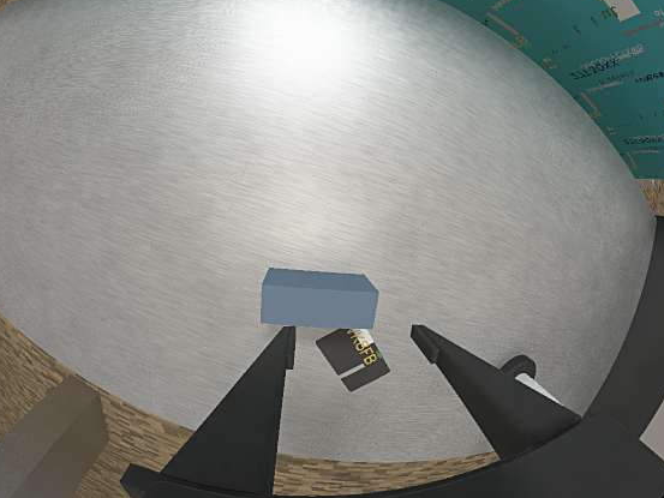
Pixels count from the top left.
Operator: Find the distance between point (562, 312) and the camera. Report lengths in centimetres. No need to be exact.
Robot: Approx. 32 cm
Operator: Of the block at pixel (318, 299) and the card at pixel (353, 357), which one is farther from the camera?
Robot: The card
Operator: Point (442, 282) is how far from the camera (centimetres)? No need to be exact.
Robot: Approx. 28 cm
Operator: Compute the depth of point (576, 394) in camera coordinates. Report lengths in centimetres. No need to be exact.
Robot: Approx. 39 cm
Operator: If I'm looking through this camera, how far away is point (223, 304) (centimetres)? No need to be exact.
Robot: Approx. 25 cm
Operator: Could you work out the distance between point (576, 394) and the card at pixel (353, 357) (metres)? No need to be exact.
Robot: Approx. 0.63 m
